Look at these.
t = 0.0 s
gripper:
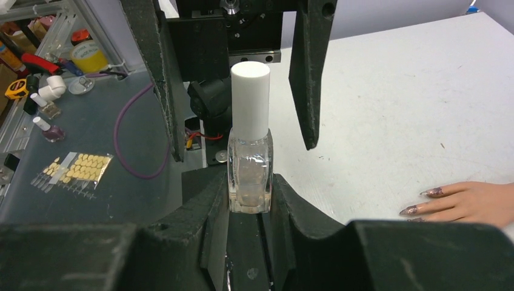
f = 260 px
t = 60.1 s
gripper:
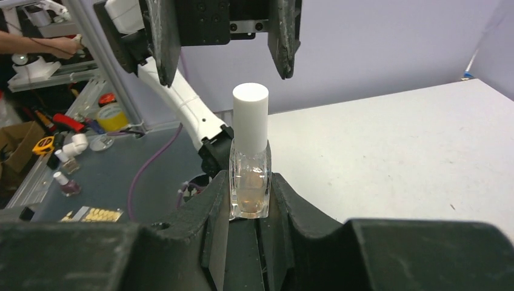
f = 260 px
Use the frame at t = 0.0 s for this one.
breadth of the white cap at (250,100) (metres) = 0.015
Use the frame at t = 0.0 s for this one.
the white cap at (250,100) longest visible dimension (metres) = 0.032
